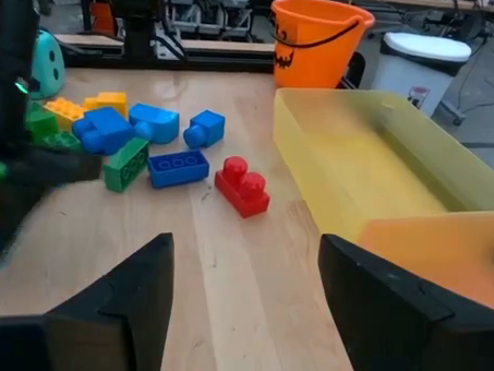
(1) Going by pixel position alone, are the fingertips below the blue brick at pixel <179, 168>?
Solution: Yes.
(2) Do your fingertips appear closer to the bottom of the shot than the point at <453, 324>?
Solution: No.
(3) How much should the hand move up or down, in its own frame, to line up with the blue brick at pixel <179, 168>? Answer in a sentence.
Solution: The gripper's vertical error to the blue brick at pixel <179, 168>, expressed in its own frame, is 2.3 inches down.
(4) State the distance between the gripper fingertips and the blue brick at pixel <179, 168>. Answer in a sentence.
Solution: The Euclidean distance from the gripper fingertips to the blue brick at pixel <179, 168> is 11.0 inches.
